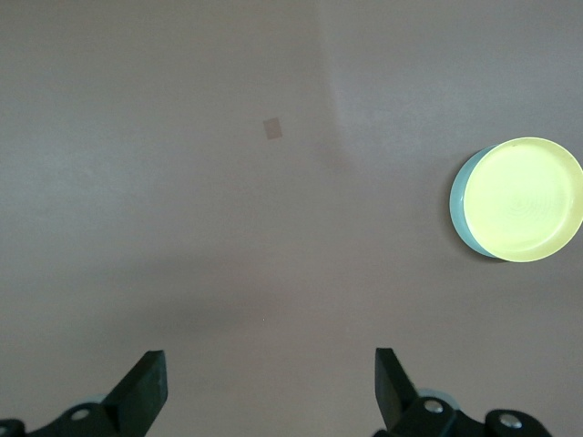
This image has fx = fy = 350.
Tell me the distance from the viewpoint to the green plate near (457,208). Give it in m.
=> 0.537 m.
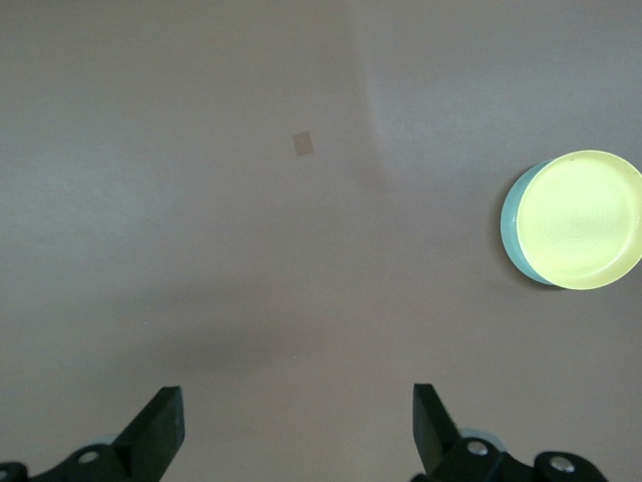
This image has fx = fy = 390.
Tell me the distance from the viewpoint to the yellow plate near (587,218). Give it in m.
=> 0.535 m.
